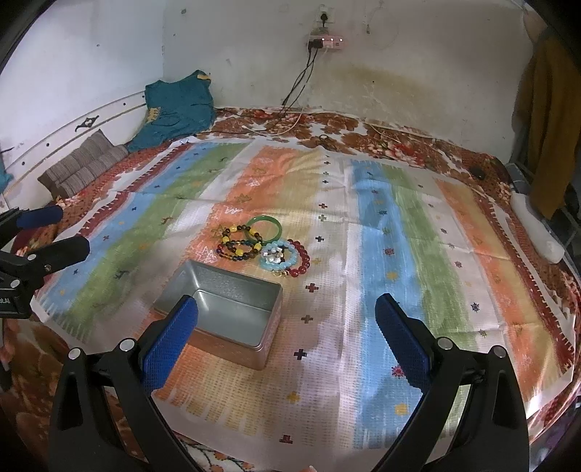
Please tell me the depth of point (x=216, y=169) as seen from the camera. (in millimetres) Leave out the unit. 613
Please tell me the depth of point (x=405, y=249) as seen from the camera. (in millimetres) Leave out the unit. 412
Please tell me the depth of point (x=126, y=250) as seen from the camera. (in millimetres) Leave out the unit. 357
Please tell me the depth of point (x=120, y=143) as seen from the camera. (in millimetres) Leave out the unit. 792
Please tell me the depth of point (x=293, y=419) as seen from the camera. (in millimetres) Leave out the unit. 184
